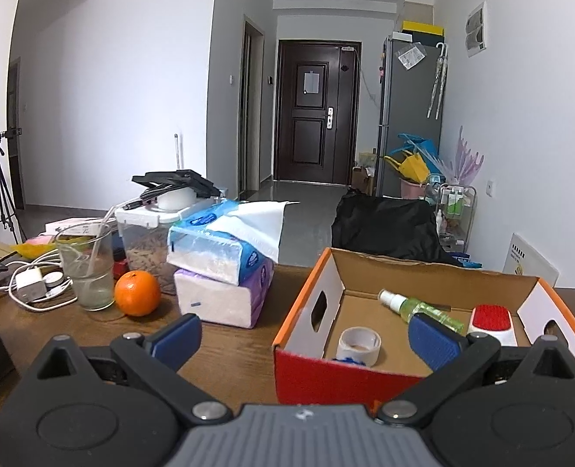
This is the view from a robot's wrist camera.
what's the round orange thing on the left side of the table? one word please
orange
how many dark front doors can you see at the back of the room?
there is one dark door at the back.
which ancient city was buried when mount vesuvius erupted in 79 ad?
pompeii was buried by that eruption, along with nearby herculaneum.
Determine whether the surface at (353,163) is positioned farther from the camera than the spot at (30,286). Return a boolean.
true
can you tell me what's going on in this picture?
a robot gripper's dark fingers with blue-grey pads are in front of a table holding an open cardboard box with a few items in it, plus boxes, cables and an orange fruit, in a room with white walls and a dark door.
